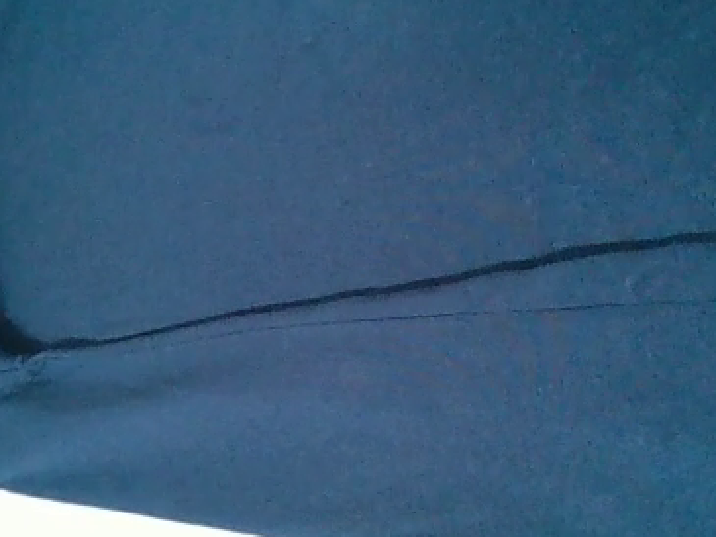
Question: The surface at [312, 302] nearer to the lens than the surface at [709, 279]? (Y/N)
Answer: N

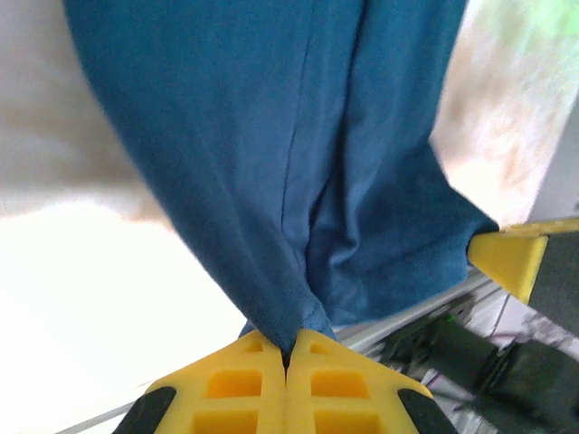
Question: The surface at [67, 320] nearer to the lens than the surface at [274, 379]? (Y/N)
Answer: N

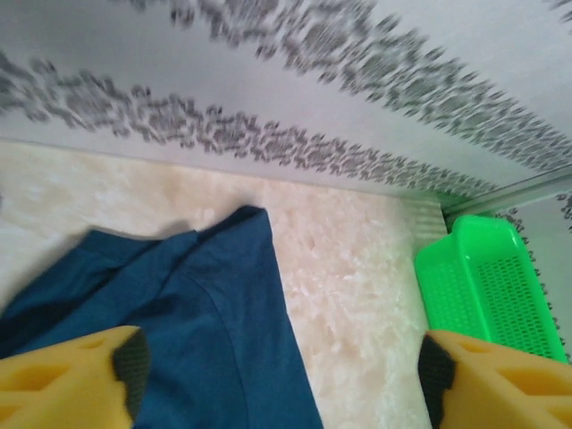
Question: The surface at [221, 197] nearer to the lens than the surface at [68, 108]? (Y/N)
Answer: N

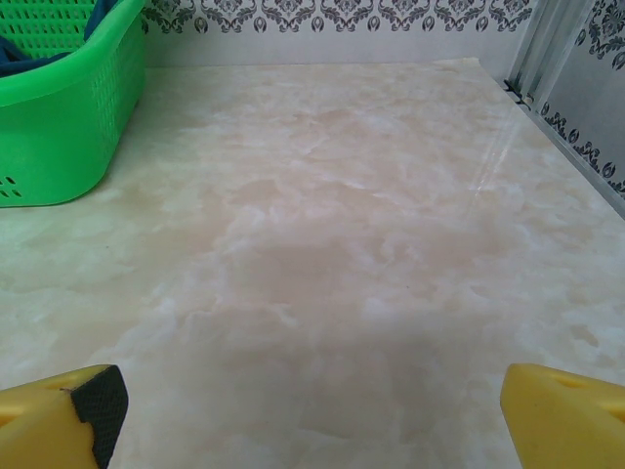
Question: The surface at [120, 234] nearer to the lens than the surface at [275, 103]? (Y/N)
Answer: Y

